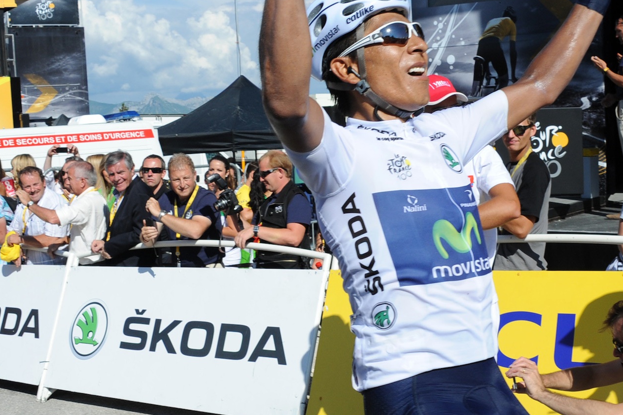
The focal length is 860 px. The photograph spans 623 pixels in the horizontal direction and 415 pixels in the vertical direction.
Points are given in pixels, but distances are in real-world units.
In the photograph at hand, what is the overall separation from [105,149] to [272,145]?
4.14 meters

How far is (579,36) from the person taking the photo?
2.65m

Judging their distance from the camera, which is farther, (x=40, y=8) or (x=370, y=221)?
(x=40, y=8)

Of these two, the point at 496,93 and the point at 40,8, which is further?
the point at 40,8

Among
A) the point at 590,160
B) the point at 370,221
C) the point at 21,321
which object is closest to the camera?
the point at 370,221

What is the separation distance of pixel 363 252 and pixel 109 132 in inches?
687

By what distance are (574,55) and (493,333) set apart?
0.97m

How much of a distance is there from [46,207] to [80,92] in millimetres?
38155

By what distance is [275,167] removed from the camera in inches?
280

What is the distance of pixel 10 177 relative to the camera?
50.7 ft

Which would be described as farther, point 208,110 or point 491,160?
point 208,110

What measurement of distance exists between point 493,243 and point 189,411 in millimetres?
3232

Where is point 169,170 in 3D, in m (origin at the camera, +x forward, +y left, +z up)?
(7.60, 1.24, 0.32)

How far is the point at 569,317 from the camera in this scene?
16.3 ft

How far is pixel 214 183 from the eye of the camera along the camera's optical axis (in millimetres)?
7723

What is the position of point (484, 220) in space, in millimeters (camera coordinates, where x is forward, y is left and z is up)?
(4481, -914, -69)

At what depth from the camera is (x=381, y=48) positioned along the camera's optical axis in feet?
7.54

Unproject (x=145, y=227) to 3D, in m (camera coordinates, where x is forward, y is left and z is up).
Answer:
(7.35, 1.40, -0.17)

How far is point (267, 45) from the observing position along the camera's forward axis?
6.43ft

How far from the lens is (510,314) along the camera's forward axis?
5.18 meters

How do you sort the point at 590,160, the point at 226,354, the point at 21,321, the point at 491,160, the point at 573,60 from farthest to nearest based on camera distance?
the point at 590,160 → the point at 21,321 → the point at 226,354 → the point at 491,160 → the point at 573,60

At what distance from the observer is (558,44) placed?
267 cm

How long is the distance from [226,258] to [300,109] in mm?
5774
